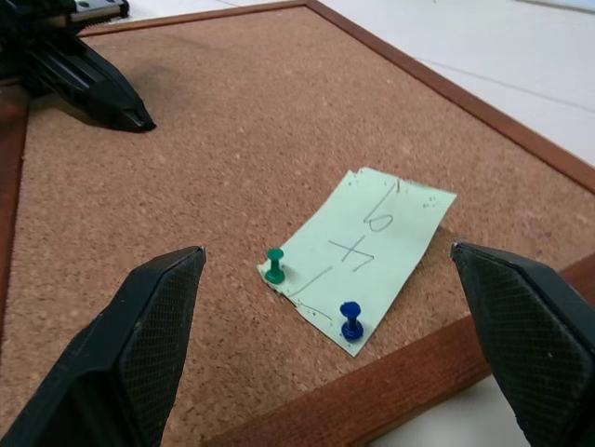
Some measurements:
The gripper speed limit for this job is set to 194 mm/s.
<question>The pale-green paper note @ 359,253 is how far from pixel 21,204? Roughly is fine. Say it as you would aloud.</question>
<answer>One hundred fifty-nine millimetres.</answer>
<question>Which lies at the greater depth: pixel 447,303 or pixel 21,204?</question>
<answer>Pixel 21,204.</answer>
<question>farther from camera: pixel 274,236 than pixel 278,103? True or false?</question>
<answer>False.</answer>
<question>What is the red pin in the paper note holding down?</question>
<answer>There is no red pin in the note; the pins in it are green and blue.</answer>
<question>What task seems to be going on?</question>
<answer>The robot seems to be pinning a paper note to a corkboard or taking it down.</answer>
<question>What distance separates the pale-green paper note @ 359,253 from the camera? Roughly is fine. Say it as you would aloud.</question>
<answer>One hundred fifty-one millimetres.</answer>
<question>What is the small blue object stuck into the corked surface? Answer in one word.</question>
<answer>Pushpin</answer>
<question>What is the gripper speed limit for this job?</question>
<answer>The gripper speed limit is 194 mm/s.</answer>
